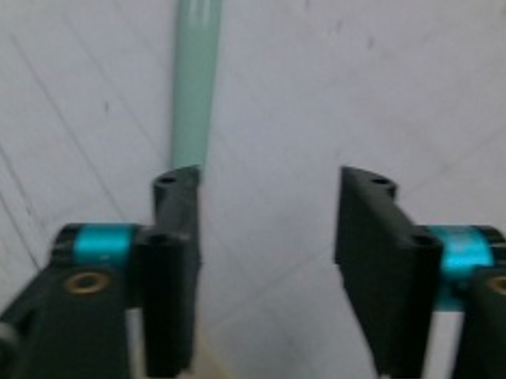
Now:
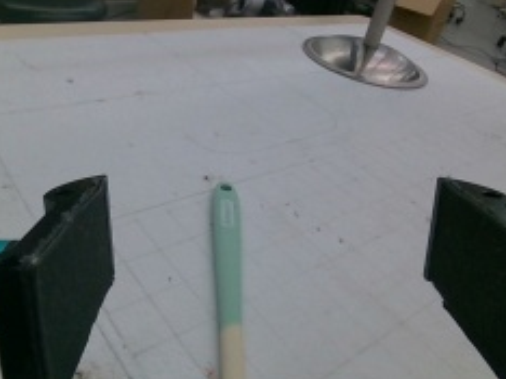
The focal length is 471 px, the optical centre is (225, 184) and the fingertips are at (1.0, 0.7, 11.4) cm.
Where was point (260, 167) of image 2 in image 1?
out of view
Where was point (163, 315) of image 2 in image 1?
[91, 161]
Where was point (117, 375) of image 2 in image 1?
[14, 254]
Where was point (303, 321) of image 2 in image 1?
[300, 165]
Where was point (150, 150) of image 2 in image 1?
out of view
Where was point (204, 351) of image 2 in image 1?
[146, 214]
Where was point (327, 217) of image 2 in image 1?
[354, 8]
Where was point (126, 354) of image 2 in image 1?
[30, 221]
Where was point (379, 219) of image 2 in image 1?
[432, 10]
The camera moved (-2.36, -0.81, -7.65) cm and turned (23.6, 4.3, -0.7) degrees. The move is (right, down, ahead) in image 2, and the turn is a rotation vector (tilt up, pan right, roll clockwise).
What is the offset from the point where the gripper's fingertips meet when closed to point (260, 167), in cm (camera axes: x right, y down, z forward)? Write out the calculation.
In image 1: out of view, so can't triangulate
Depth by eye ≈ 31.7 cm
Right of the camera = (x - centre x) · depth / focal length = (260 - 225) · 31.7 / 471 = 2.4 cm
Down from the camera = (y - centre y) · depth / focal length = (167 - 184) · 31.7 / 471 = -1.1 cm
From the fingertips = (right, down, depth) - fingertips = (2.4, -1.1, 31.7) - (1.0, 0.7, 11.4) = (1.4, -1.8, 20.3) cm
Between the fingers? no
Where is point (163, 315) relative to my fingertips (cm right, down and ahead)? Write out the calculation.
In image 1: (91, 161)
Lens distortion: small
With the camera's turn undone = (91, 161) rotated by (-23.6, -4.3, 0.7) degrees = (40, 363)
Parallax in x = 40 - 163 = -123 px
Pixels from centre = 40 - 225 = -185 px
Depth = (focal length · move right - pixels from centre · move ahead) / parallax = (471 · (-2.36) - (-185) · (-7.65)) / (-123) = (-1111.56 - 1415.25) / (-123) = -2526.81 / (-123) = 20.5 cm
Right of the camera = (x - centre x) · depth / focal length = (163 - 225) · 20.5 / 471 = -2.7 cm
Down from the camera = (y - centre y) · depth / focal length = (315 - 184) · 20.5 / 471 = 5.7 cm
From the fingertips = (right, down, depth) - fingertips = (-2.7, 5.7, 20.5) - (1.0, 0.7, 11.4) = (-3.7, 5.0, 9.1) cm
Between the fingers? no
